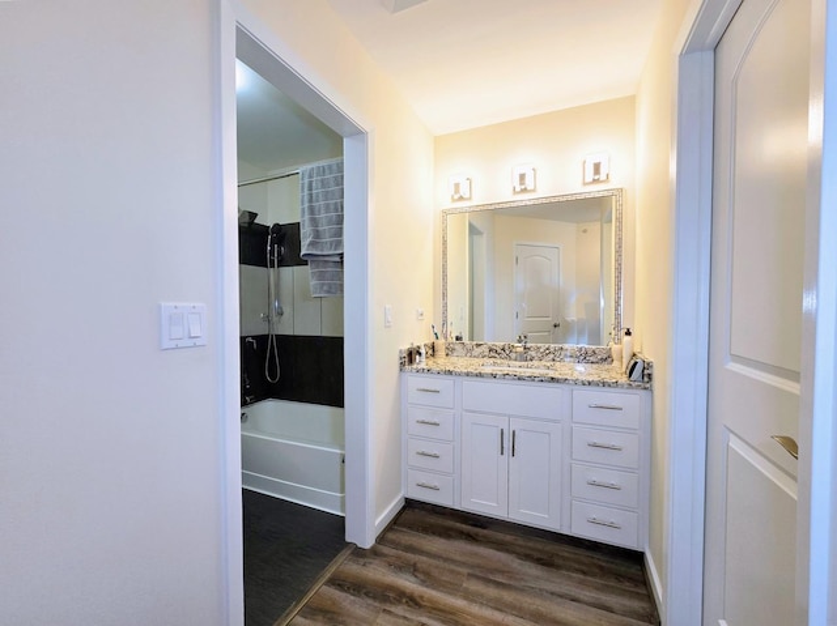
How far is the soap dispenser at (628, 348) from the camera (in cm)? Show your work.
Edge pixels: (626, 328), (626, 370)
Physical size ~ 23.7 cm
Size in pixels = 370 - 328 = 42 px
Focal length ~ 350 px
Depth = focal length * physical size / size in pixels = 350 * 23.7 / 42 = 197.5 cm
